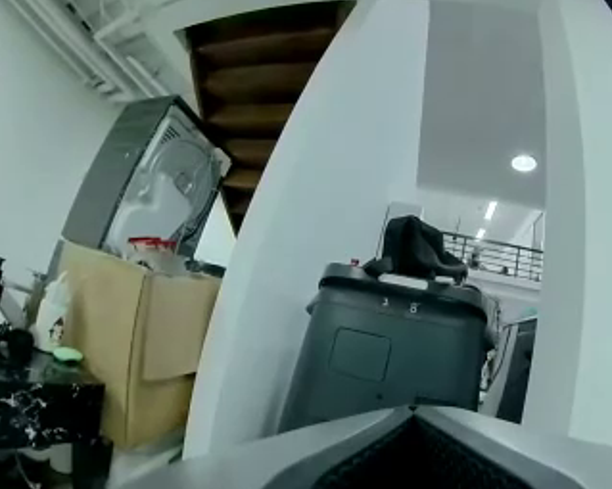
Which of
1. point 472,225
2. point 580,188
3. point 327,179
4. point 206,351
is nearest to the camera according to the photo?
point 580,188

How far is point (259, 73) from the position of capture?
6.694ft

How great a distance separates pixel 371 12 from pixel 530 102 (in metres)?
4.157

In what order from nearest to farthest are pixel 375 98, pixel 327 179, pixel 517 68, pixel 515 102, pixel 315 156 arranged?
pixel 315 156
pixel 327 179
pixel 375 98
pixel 517 68
pixel 515 102

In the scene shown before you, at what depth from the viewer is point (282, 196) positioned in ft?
3.068

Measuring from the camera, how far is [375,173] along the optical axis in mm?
1794

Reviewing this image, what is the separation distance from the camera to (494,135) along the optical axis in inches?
173.25

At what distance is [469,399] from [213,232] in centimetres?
281.3

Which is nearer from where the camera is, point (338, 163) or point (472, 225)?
point (338, 163)

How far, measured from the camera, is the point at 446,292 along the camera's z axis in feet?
2.309

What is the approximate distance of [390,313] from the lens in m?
0.759

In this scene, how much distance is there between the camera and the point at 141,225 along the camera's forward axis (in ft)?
4.780

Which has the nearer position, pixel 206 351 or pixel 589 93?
pixel 589 93

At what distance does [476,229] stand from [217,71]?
6518 mm

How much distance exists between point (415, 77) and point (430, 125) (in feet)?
9.630

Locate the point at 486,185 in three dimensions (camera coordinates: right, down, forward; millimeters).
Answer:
(3905, -1440, 5550)

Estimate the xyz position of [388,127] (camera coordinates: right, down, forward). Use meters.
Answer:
(0.525, -0.818, 1.883)

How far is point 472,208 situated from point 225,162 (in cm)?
588.2

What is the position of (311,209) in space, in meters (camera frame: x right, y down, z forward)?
(0.019, -0.131, 1.121)

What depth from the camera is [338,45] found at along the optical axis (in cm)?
114.4

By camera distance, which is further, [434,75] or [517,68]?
[434,75]

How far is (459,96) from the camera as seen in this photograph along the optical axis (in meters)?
4.097

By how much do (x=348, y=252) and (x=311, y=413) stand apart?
0.952 metres
